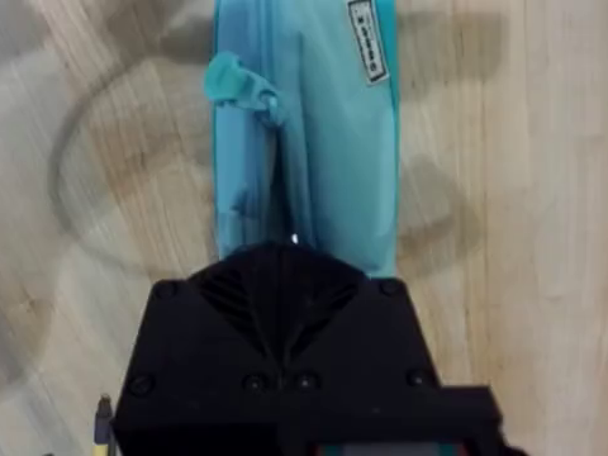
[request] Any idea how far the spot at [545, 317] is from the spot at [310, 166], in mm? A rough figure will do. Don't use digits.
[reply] Two hundred five millimetres.
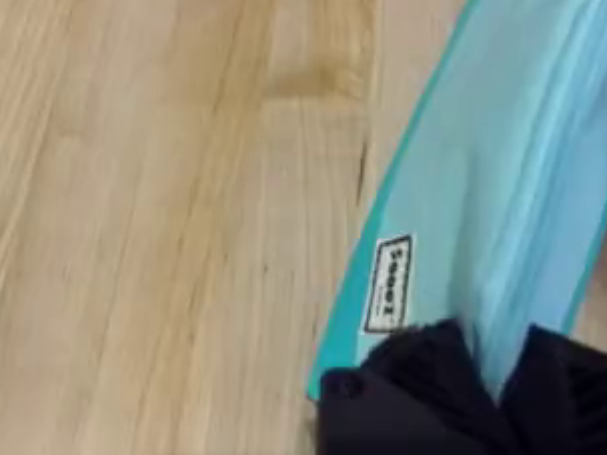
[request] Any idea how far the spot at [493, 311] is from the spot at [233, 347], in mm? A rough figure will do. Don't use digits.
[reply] One hundred forty-two millimetres.
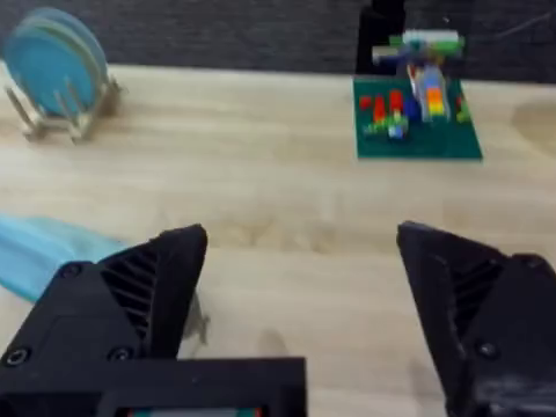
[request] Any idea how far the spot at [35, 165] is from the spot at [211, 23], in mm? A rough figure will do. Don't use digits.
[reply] Two thousand sixty-five millimetres.
